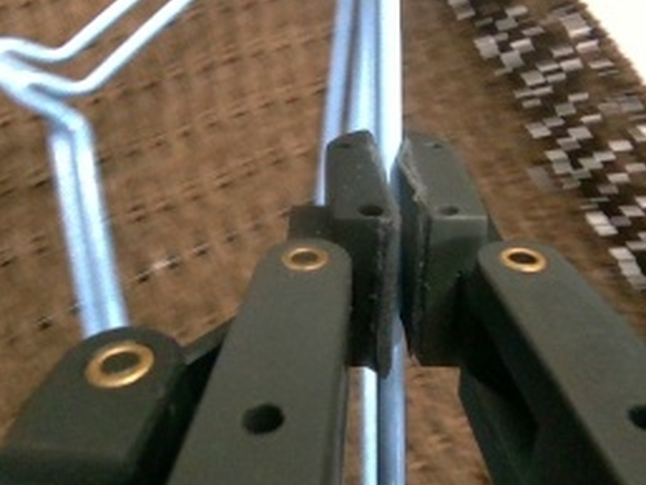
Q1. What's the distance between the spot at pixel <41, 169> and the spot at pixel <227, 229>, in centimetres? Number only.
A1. 7.0

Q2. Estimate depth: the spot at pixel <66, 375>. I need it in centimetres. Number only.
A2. 6.2

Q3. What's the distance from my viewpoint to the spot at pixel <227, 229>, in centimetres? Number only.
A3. 20.7

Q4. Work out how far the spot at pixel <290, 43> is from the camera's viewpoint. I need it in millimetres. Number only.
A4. 240

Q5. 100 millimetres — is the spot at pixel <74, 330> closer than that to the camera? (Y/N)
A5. N

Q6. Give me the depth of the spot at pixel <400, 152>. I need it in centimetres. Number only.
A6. 10.9

